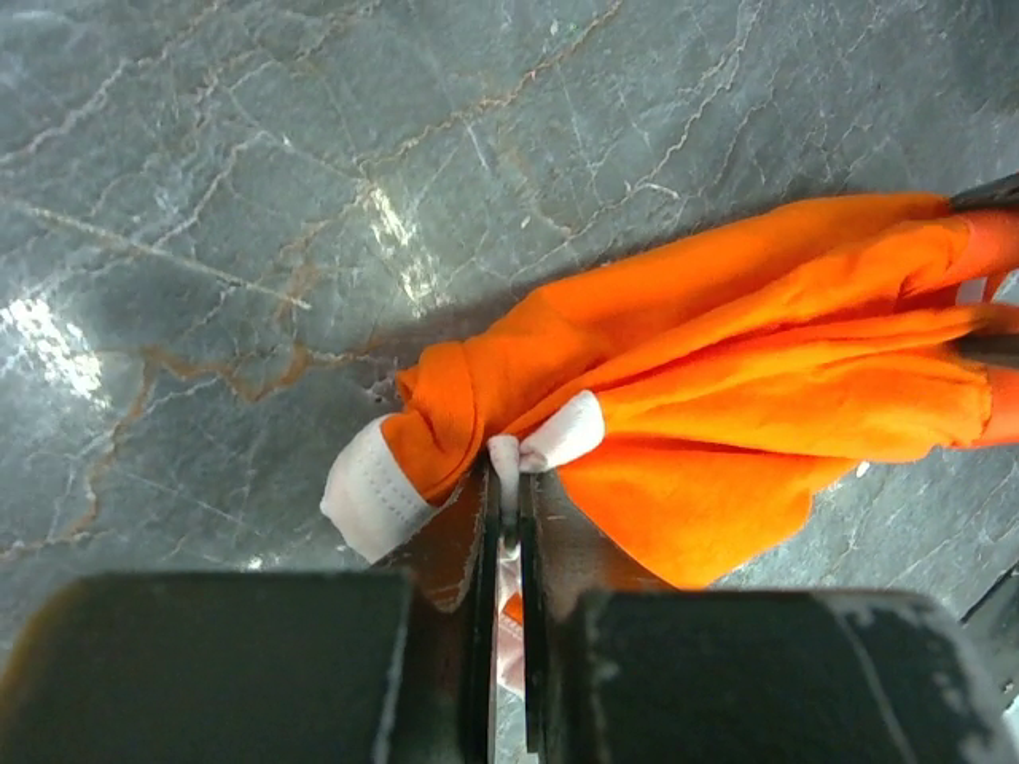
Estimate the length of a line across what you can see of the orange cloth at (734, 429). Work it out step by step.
True span ≈ 8.7 cm
Opposite edges: (673, 244), (773, 545)
Span in pixels = √((773 - 673)² + (545 - 244)²) = 317 px
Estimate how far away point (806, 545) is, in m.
0.237
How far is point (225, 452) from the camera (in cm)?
12.7
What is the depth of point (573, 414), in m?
0.133
